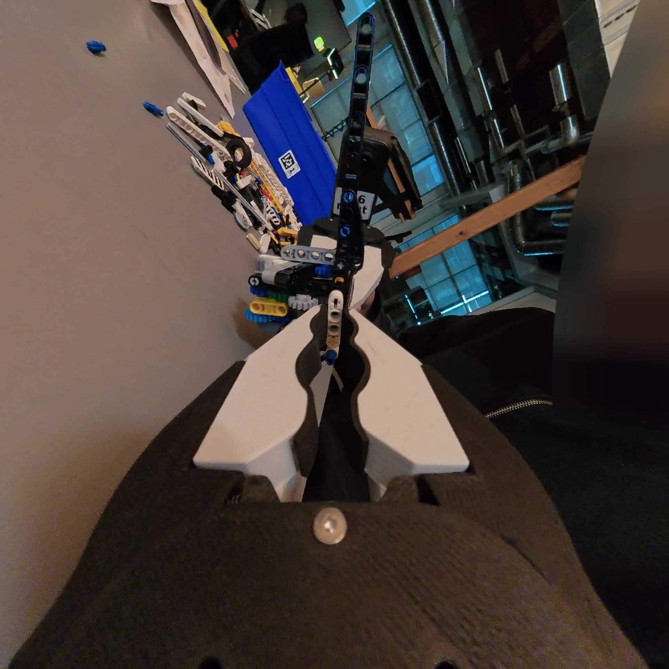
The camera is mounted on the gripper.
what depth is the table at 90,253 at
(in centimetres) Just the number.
12.8

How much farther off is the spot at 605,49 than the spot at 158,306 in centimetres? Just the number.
165.3

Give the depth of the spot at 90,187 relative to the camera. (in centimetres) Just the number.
14.4

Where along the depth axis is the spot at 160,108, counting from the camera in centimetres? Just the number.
24.8

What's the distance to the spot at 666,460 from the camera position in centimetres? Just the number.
21.1

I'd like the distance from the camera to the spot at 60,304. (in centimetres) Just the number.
10.8

